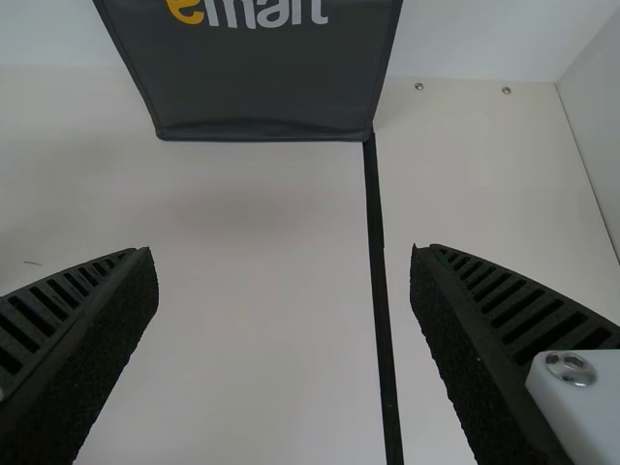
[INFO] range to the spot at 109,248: 45.5 cm
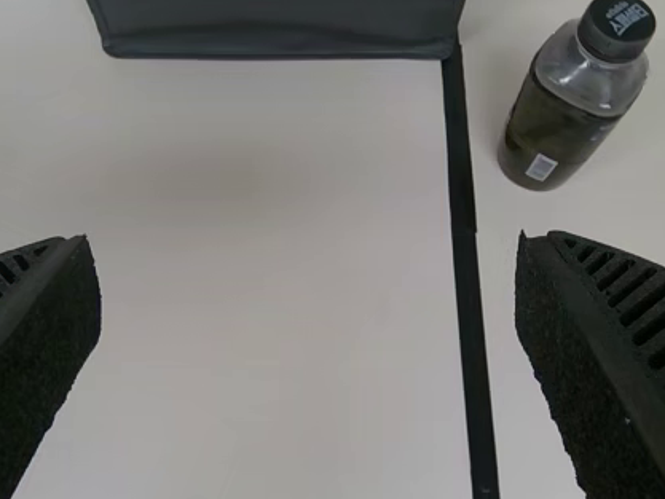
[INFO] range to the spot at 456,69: 52.7 cm
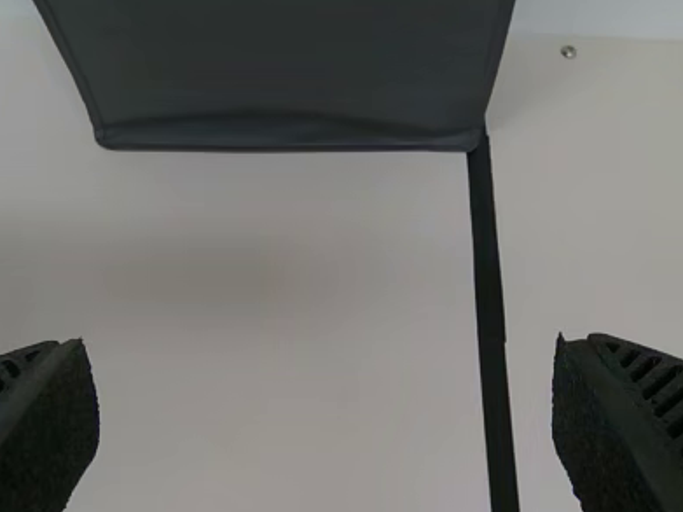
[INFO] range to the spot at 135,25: 44.0 cm
